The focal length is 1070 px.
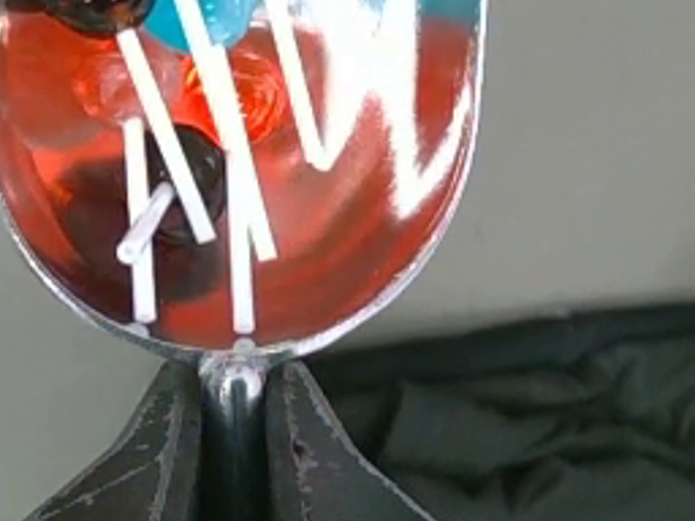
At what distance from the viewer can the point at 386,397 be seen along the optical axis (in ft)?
1.121

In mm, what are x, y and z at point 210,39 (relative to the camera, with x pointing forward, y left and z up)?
(123, 16, 26)

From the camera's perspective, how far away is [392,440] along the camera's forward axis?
336 mm

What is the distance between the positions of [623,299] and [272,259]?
317 mm

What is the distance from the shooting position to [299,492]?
0.097 m

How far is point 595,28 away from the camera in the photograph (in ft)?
1.172

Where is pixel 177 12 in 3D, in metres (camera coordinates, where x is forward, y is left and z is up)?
(0.121, 0.020, 0.029)

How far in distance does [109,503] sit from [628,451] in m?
0.341

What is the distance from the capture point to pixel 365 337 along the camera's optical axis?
0.367 meters

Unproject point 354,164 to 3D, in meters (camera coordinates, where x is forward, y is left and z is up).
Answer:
(0.131, -0.001, 0.012)

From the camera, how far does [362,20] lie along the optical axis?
128 millimetres

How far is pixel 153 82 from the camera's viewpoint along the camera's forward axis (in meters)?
0.121

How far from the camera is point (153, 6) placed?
0.121 m

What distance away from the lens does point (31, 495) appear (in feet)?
1.089

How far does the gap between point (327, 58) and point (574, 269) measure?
290 millimetres

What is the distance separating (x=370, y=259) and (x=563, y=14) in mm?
240
